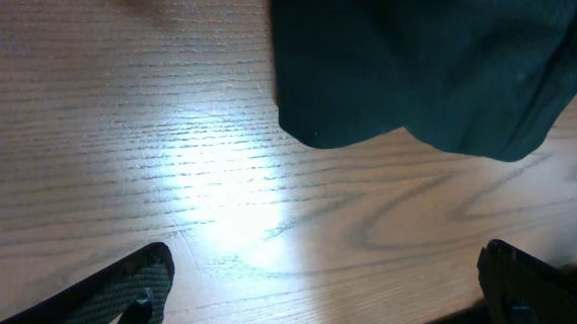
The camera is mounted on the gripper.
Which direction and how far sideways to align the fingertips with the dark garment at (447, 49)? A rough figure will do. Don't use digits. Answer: seven centimetres to the right
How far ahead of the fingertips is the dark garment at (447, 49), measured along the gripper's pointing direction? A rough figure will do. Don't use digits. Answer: twelve centimetres
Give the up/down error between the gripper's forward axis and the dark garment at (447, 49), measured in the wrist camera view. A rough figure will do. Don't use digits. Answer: four centimetres up
